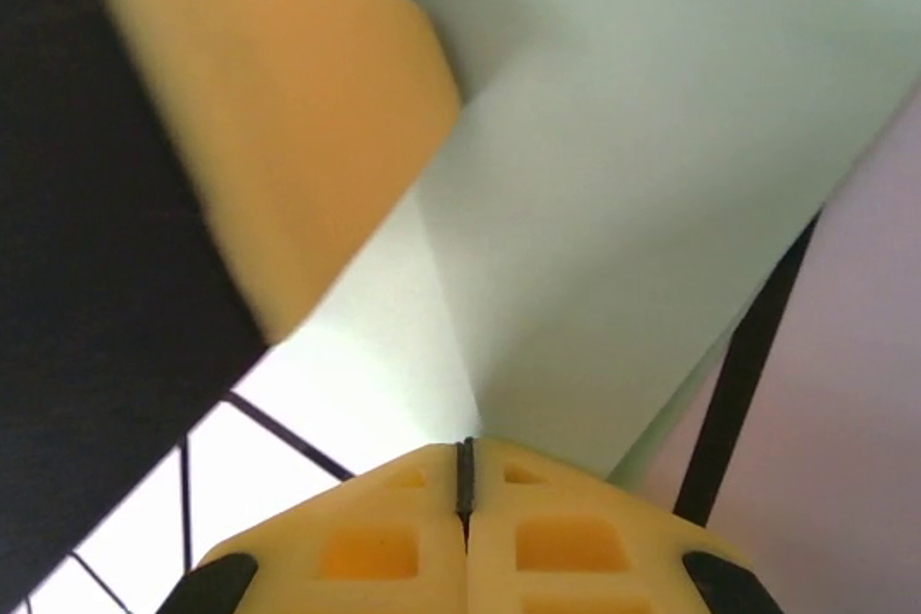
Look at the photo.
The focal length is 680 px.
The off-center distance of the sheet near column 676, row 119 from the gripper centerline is 2.1cm right.
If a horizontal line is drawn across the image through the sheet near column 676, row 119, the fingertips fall below it.
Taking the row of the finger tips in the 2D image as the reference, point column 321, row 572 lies below it.
